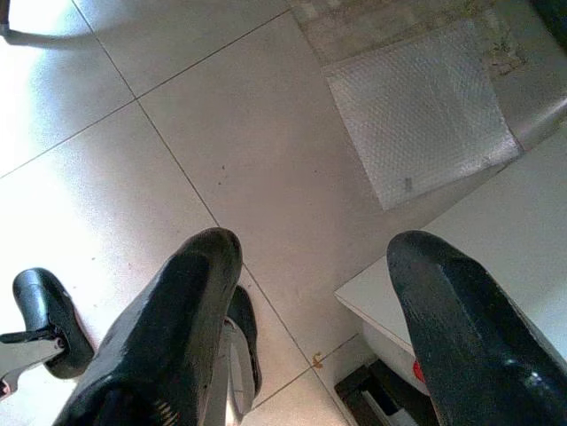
Prompt: Could you estimate how far the spot at (422, 287) is from the camera?
Response: The spot at (422, 287) sits about 8.2 centimeters away.

Prompt: Could you estimate how far the spot at (27, 59) is from the camera?
Response: The spot at (27, 59) sits about 59.8 centimeters away.

Prompt: Could you estimate how far the spot at (304, 360) is from the camera?
Response: The spot at (304, 360) sits about 64.9 centimeters away.

Prompt: Could you estimate how far the spot at (118, 61) is from the camera?
Response: The spot at (118, 61) sits about 61.4 centimeters away.

Prompt: Could you estimate how far the spot at (199, 61) is from the camera?
Response: The spot at (199, 61) sits about 63.0 centimeters away.

